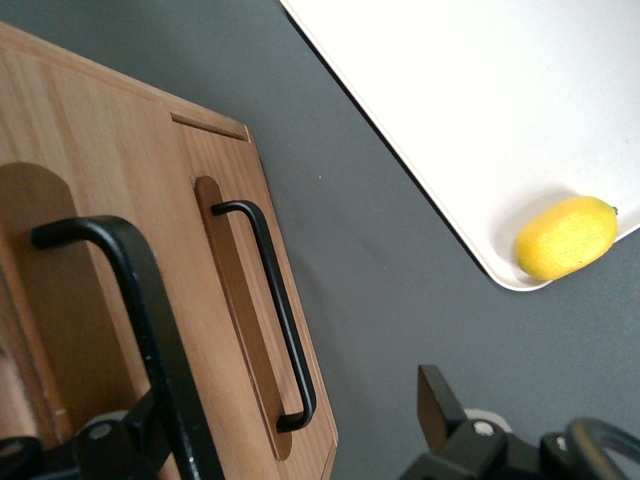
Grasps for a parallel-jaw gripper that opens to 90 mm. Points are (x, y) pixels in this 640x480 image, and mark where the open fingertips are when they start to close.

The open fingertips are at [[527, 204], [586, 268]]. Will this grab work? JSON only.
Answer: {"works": true}

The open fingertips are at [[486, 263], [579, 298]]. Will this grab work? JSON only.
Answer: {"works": false, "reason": "slips"}

